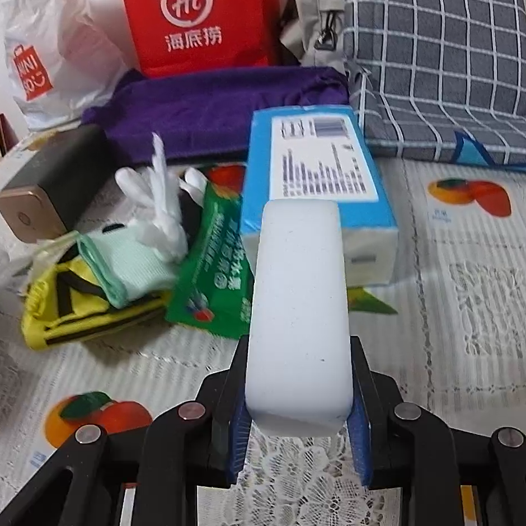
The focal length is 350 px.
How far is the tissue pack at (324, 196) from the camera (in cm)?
21.0
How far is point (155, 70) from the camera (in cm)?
47.9
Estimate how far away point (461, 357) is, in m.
0.184
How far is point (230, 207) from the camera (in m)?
0.249
